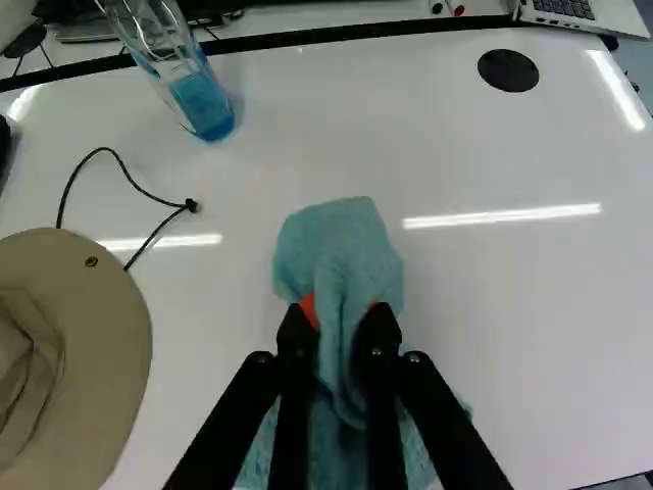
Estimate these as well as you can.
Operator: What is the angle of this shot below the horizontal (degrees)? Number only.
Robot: 70
